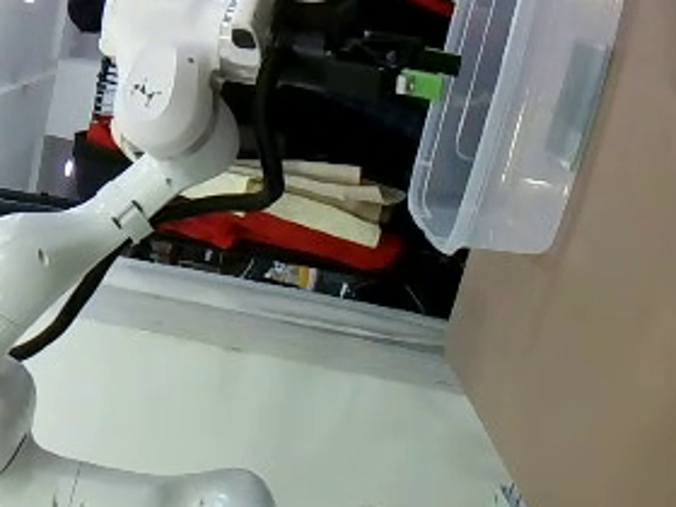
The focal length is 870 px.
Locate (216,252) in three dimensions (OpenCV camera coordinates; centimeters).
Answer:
(-34.4, -0.6, 246.0)

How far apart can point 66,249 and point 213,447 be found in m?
1.359

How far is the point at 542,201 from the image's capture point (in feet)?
2.527

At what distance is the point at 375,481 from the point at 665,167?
1636 millimetres

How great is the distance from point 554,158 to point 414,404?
1.406m

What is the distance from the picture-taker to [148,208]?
84.3 centimetres

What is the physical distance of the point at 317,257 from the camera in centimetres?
220.9

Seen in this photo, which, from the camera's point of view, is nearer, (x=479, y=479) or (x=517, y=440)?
(x=517, y=440)

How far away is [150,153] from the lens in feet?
2.665

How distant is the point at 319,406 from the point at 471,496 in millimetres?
477

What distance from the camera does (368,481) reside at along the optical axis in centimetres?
212.6

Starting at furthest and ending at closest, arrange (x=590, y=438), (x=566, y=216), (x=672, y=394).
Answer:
(x=566, y=216) > (x=590, y=438) > (x=672, y=394)

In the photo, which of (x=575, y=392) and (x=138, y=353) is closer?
(x=575, y=392)

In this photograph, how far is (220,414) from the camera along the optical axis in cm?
205.0

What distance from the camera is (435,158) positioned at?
902 mm

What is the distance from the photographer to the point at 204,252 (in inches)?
98.33

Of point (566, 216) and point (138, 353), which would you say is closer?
point (566, 216)

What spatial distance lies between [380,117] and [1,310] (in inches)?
53.46

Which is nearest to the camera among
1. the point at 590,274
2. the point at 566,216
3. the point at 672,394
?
the point at 672,394

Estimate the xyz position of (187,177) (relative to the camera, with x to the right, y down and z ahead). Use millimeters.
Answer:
(-146, -76, 845)

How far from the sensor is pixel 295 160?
6.770 ft

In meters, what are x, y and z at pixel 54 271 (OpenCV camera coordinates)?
(-0.265, 0.013, 0.790)

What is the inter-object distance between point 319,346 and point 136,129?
138.6cm
